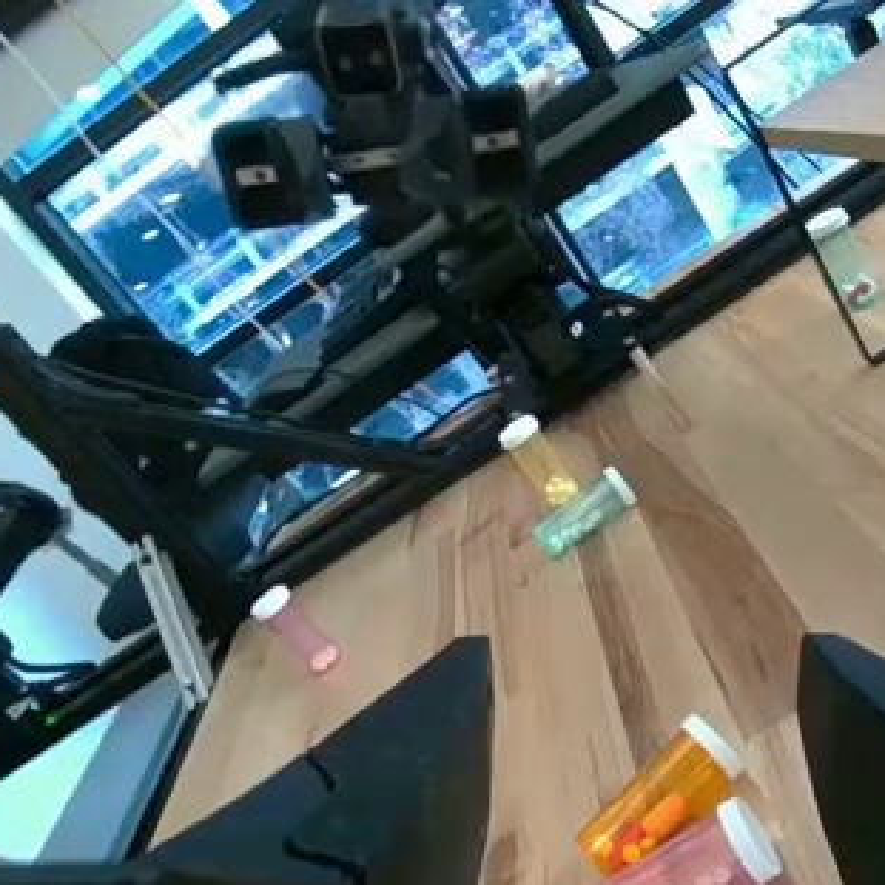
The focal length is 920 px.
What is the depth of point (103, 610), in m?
2.48
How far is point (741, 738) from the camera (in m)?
0.34
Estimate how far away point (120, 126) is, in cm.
341.9
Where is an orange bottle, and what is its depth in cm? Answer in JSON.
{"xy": [678, 786], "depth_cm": 32.7}
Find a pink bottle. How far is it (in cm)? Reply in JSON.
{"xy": [715, 863], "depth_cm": 30.2}
